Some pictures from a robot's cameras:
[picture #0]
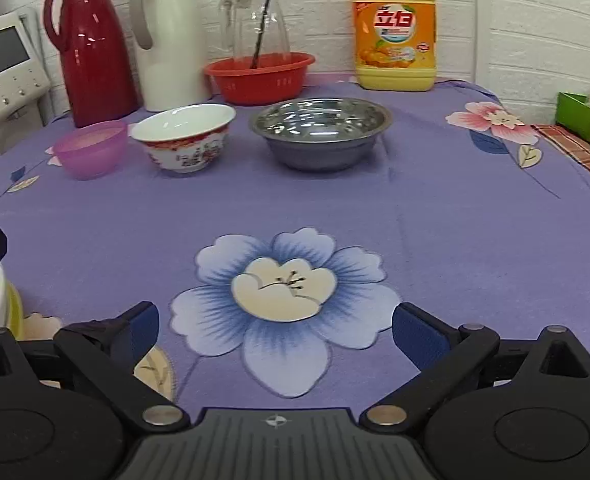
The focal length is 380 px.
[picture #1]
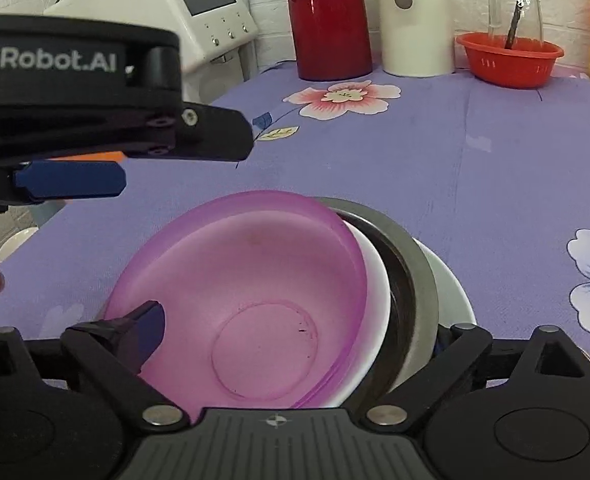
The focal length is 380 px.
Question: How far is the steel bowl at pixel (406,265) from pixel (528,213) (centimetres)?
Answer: 19.7 cm

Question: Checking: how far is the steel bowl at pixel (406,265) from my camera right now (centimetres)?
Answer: 12.7 cm

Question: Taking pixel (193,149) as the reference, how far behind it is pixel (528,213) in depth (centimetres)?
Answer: 14.5 cm

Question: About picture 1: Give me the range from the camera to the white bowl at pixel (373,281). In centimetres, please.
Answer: 11.6 cm

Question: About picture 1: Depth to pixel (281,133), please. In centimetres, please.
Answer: 43.3 cm

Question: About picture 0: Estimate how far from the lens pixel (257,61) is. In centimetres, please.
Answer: 57.8 cm

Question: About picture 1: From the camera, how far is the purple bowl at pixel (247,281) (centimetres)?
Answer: 15.4 cm

